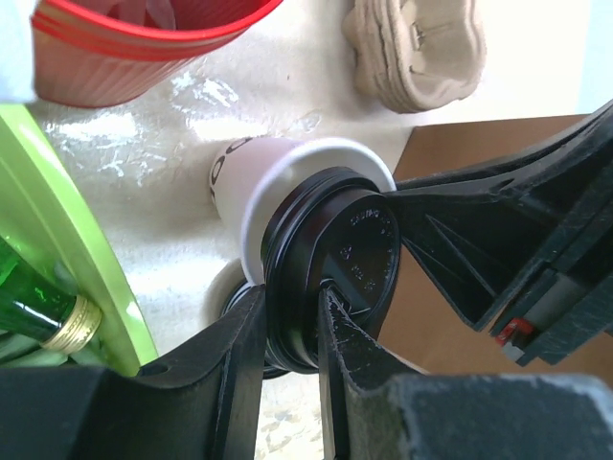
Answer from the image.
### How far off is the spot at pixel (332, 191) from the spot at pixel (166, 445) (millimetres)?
108 millimetres

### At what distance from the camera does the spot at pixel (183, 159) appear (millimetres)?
247 millimetres

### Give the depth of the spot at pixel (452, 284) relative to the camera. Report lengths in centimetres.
16.5 centimetres

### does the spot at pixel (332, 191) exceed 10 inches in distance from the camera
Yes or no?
no

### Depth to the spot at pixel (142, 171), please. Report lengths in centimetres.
23.3 centimetres

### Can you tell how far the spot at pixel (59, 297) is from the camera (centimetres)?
18.3 centimetres

